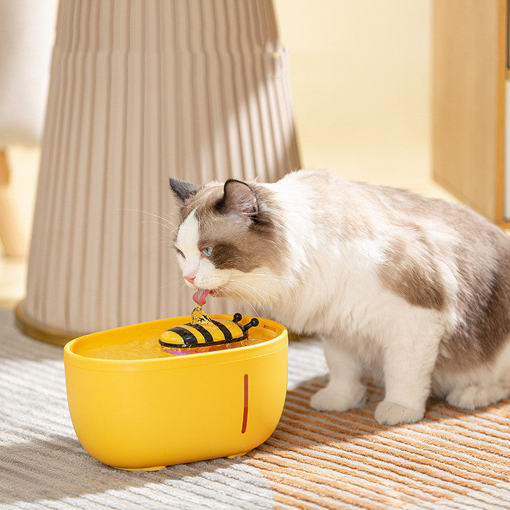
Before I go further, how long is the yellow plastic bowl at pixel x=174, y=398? 20.0 cm.
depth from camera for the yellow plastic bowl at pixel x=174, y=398 107.0 cm.
